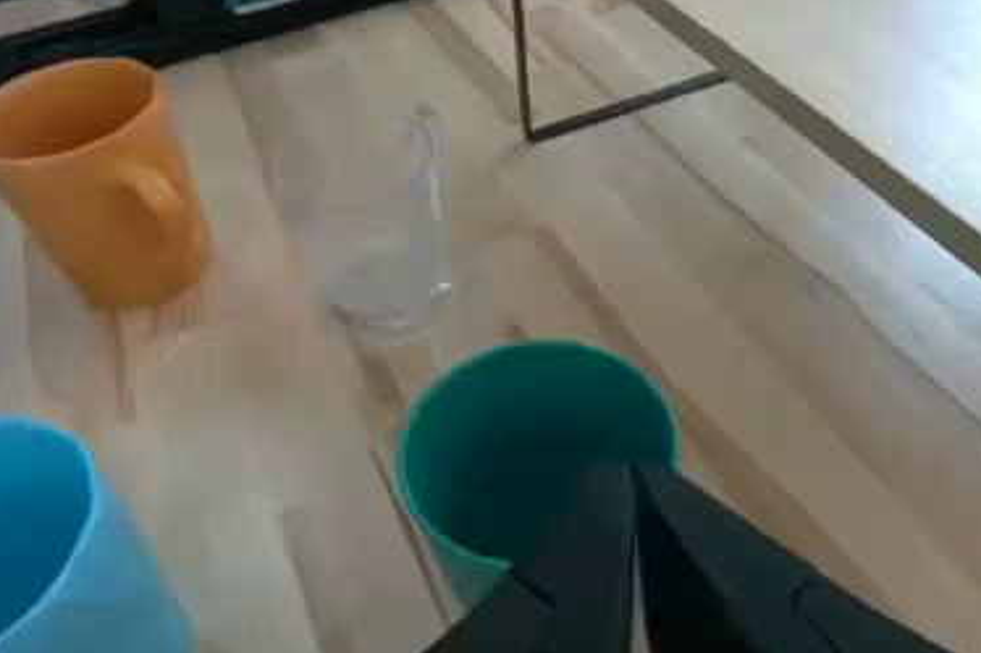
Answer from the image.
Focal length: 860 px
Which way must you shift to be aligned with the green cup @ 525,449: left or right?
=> Left
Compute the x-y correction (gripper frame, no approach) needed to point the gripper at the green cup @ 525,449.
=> 2.7 cm to the left, then 7.6 cm down
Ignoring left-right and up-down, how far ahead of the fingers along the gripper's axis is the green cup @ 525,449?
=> 16.1 cm
